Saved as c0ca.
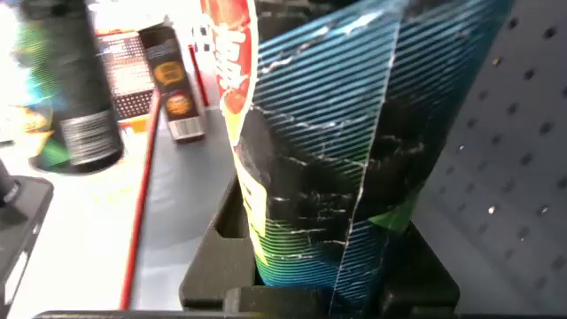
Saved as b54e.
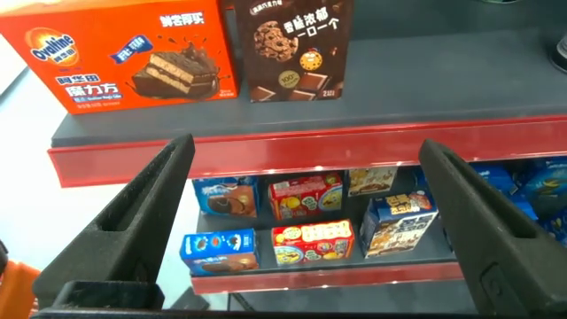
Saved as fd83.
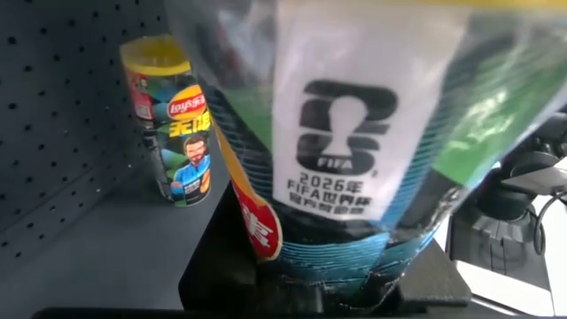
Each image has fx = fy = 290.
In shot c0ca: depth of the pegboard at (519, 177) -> The depth is 21.0cm.
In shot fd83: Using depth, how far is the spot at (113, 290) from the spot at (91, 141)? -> They're about 15.8cm apart.
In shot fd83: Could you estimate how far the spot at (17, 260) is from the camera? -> Roughly 28.9cm.
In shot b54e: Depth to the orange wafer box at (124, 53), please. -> 24.3cm, roughly.
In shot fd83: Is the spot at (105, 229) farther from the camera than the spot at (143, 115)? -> yes
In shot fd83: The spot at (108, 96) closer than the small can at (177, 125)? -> no
